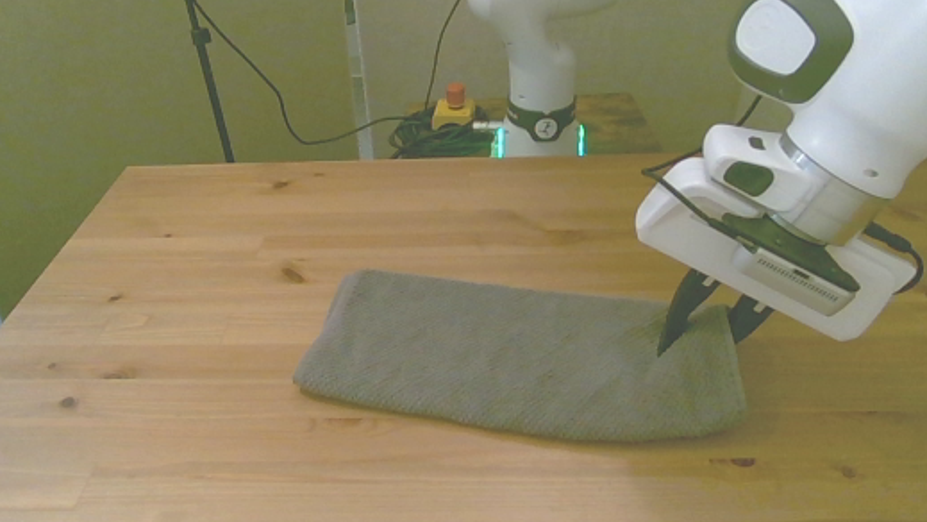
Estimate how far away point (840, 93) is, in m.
0.477
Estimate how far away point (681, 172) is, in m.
0.540
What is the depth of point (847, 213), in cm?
49.0
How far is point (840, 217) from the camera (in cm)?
49.1
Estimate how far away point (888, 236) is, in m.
0.527
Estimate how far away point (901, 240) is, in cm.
52.8
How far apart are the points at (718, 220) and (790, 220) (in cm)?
5.4
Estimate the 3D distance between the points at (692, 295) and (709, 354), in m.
0.062
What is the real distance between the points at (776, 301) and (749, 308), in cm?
2.3
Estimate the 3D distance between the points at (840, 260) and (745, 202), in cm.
8.8
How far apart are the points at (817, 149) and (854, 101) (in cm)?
3.9
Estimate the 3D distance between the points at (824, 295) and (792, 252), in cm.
4.4
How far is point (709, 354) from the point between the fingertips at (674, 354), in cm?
3.3
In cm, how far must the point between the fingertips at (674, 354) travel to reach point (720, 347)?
4.3
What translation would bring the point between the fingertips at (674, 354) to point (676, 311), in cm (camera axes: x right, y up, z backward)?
-1.0, 4.3, 3.3
